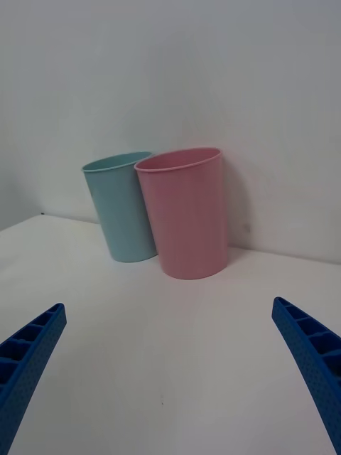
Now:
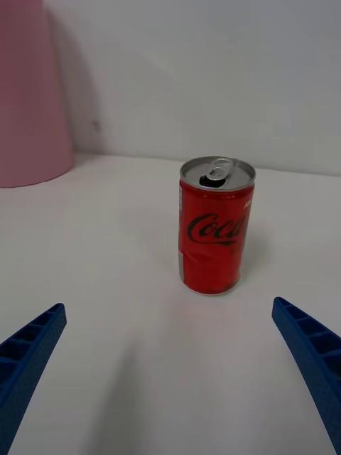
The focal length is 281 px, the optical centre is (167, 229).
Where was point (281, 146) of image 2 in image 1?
out of view
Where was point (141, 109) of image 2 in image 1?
[290, 220]
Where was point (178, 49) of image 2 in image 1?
[327, 179]
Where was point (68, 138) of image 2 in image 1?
[227, 240]
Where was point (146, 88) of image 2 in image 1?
[296, 205]
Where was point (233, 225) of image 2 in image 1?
out of view
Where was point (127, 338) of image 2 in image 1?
[303, 441]
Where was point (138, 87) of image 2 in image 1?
[289, 204]
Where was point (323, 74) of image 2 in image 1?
out of view
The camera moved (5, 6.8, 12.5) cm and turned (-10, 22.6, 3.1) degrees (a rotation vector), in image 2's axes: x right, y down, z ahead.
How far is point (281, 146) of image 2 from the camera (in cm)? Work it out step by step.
Same point in image 1: out of view, so can't triangulate
Estimated depth ≈ 41.0 cm
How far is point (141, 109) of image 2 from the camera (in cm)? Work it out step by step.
Same point in image 1: (290, 220)
Lens distortion: small
With the camera's turn undone = (290, 220) rotated by (10, -22.6, -3.1) degrees = (171, 169)
Parallax in y = 169 - 109 = 60 px
Pixels from centre = 169 - 229 = -60 px
Depth = (focal length · move down - pixels from centre · move ahead) / parallax = (281 · 6.8 - (-60) · 12.5) / 60 = (1910.8 - (-750)) / 60 = 2660.8 / 60 = 44.3 cm
